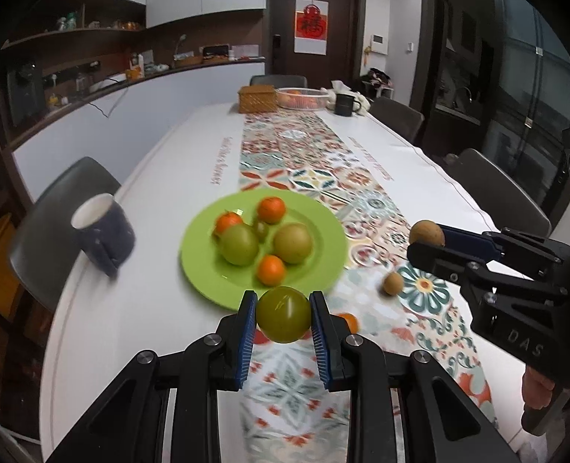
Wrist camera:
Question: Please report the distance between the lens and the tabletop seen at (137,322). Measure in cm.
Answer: 21.3

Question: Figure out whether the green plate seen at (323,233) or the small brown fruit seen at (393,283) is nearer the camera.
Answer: small brown fruit

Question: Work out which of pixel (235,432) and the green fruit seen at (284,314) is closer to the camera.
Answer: green fruit seen at (284,314)

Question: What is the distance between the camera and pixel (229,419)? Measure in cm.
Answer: 15.0

